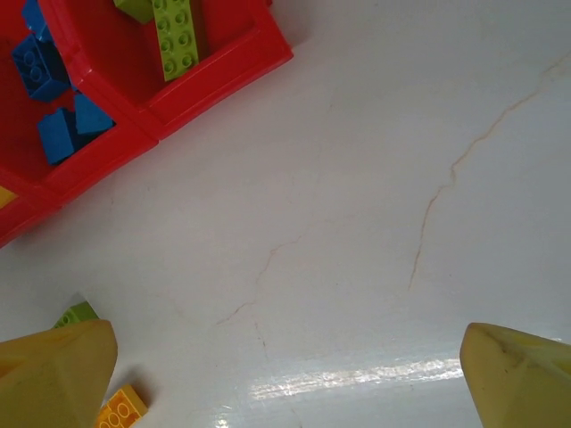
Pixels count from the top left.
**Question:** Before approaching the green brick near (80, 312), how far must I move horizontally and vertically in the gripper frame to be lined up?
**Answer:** 19.6 centimeters to the left and 16.0 centimeters down

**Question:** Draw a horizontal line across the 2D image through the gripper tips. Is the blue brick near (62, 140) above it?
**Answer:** yes

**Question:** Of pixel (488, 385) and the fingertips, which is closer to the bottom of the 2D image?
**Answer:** pixel (488, 385)

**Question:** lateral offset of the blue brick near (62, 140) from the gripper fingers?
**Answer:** 18.8 centimeters to the left

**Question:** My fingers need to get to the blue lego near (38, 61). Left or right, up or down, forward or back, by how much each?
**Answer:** 22.0 centimeters to the left, 5.5 centimeters up and 26.3 centimeters forward

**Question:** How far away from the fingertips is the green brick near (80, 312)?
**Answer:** about 31.2 centimeters

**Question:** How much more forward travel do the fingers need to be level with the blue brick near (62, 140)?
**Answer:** about 21.5 centimeters

